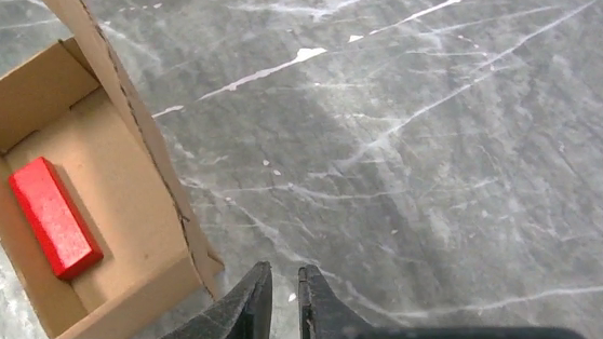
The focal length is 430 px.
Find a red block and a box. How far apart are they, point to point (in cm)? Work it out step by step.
Red block: pixel (71, 249), depth ≈ 27.1 cm
Box: pixel (69, 107), depth ≈ 31.7 cm
Gap in the image plane ≈ 10.8 cm
Depth gap = 31.7 - 27.1 = 4.6 cm
Distance = √(gap in the image plane² + depth gap²) = √(10.8² + 4.6²) = 11.7 cm
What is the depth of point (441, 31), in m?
0.308
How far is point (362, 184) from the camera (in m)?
0.279
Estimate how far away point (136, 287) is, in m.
0.221
